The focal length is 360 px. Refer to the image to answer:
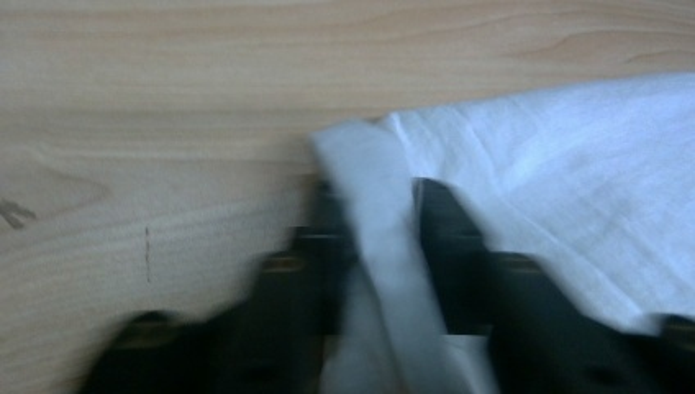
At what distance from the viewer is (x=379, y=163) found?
4.13 inches

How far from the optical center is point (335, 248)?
8.0cm

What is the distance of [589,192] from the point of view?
0.14 meters

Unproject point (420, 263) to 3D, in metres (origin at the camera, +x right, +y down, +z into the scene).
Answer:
(0.018, 0.017, 0.090)

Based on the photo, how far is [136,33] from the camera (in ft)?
0.40

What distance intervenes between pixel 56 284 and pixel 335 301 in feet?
0.23

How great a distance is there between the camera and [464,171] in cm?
11.9

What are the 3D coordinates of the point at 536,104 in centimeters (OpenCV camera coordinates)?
(8.4, -4.1, 15.7)

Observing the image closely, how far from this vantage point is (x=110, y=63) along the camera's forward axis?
11.6 centimetres

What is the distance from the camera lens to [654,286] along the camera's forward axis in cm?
11.9

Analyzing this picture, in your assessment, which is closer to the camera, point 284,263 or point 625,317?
point 284,263

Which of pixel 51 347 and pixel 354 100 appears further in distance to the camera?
pixel 354 100

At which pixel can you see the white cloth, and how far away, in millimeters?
[377, 204], 96 millimeters

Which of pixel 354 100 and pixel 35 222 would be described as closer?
pixel 35 222

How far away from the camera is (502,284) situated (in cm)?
6.5

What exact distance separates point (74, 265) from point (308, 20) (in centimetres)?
11.8

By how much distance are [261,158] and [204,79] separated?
0.117 ft
